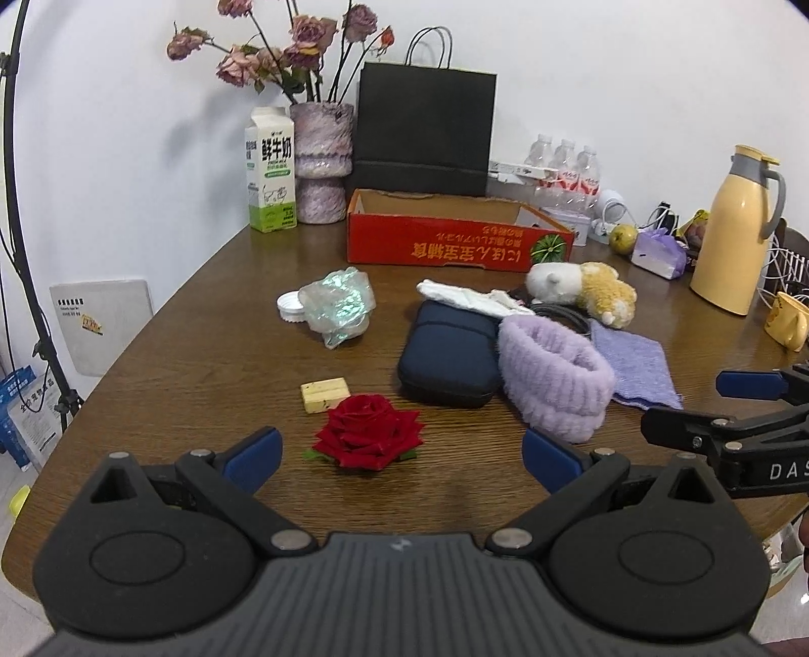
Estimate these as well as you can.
Can I get the width of the dark blue case at [448, 352]? Answer: ~7.2 centimeters
Ignore everything else; how wide is the red rose at [368, 431]? Answer: ~4.9 centimeters
Say the depth of the lilac knit pouch at [635, 364]. Answer: ~30.6 centimeters
between the brown table at [213, 364] and the black paper bag at [425, 132] which is further from camera Answer: The black paper bag
Can you tell me which is farther away, the red rose at [368, 431] or the dark blue case at [448, 352]? Answer: The dark blue case
Which object lies further away from the lens, the milk carton at [271, 170] or the small tan block at [325, 394]? Answer: The milk carton
Please compute the straight-line distance between the small tan block at [325, 394] and the black paper bag at [425, 132]. Answer: ~56.4 centimeters
